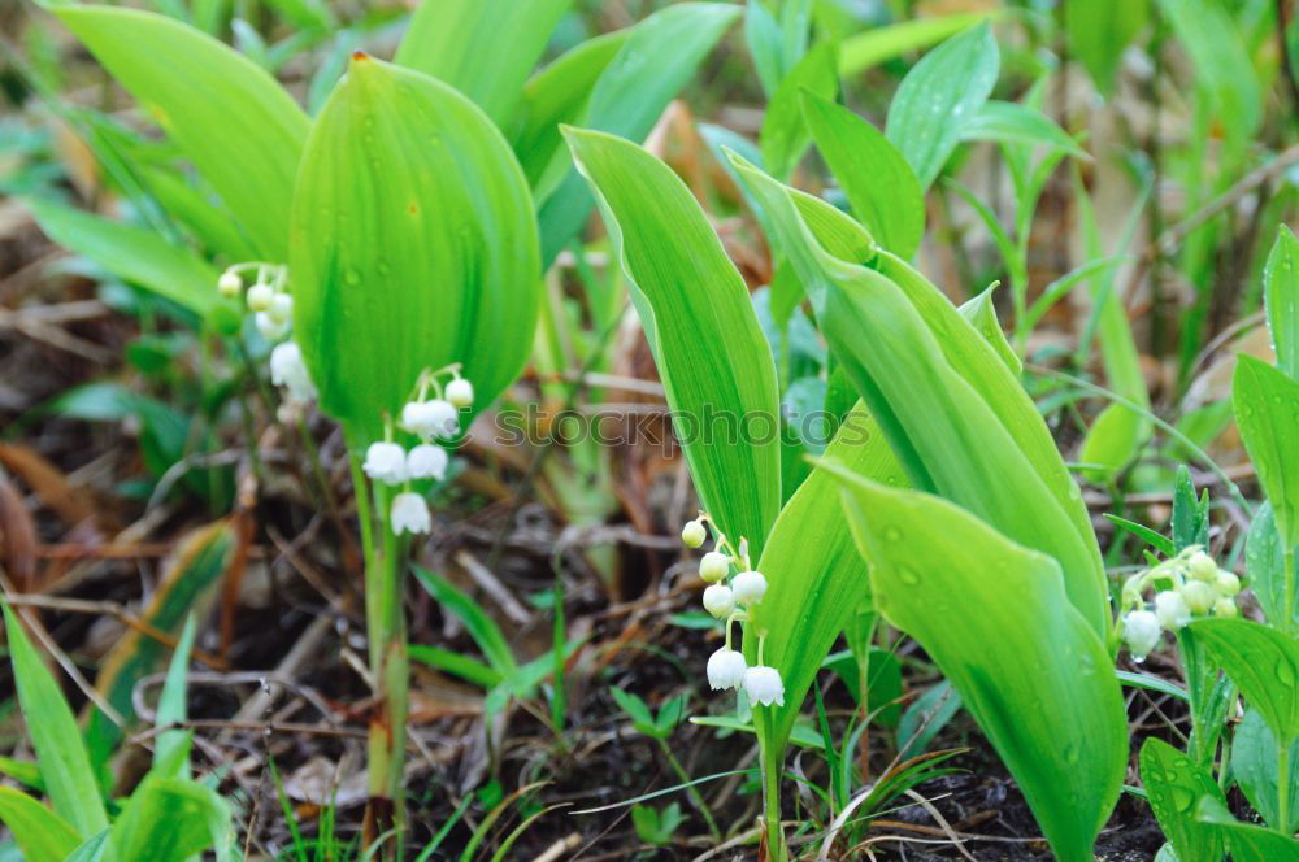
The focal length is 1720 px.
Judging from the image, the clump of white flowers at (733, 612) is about 49 mm long.
